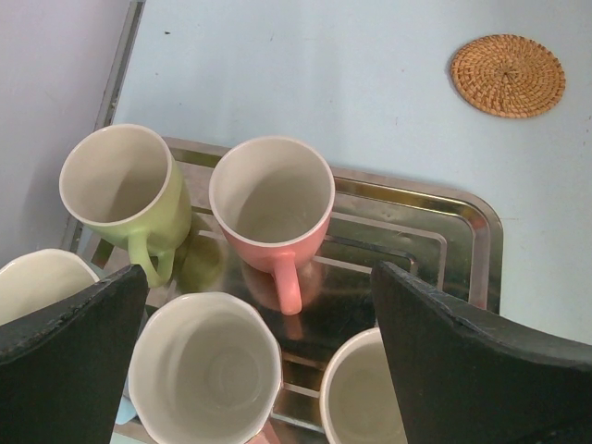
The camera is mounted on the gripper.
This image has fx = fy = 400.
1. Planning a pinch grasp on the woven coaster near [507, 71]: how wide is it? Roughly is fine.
11cm
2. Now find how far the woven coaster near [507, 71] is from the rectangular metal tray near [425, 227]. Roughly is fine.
20cm
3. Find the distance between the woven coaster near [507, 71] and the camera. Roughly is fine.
40cm
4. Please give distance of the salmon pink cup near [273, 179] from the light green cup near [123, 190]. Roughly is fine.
13cm
